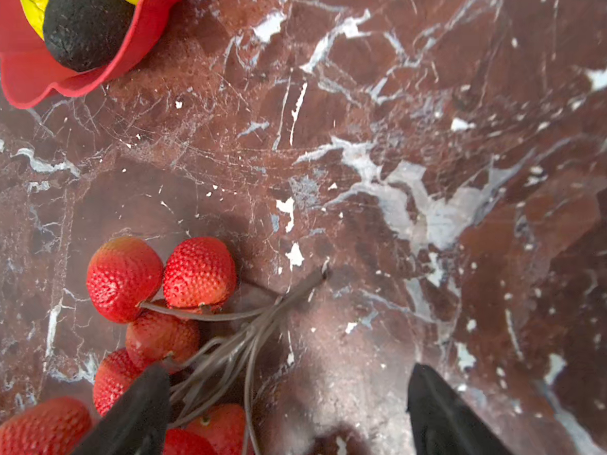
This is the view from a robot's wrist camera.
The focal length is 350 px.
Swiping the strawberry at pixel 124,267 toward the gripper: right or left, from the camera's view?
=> right
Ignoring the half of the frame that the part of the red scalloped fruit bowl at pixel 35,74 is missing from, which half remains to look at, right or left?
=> left
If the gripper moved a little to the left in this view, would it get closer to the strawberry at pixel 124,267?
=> yes
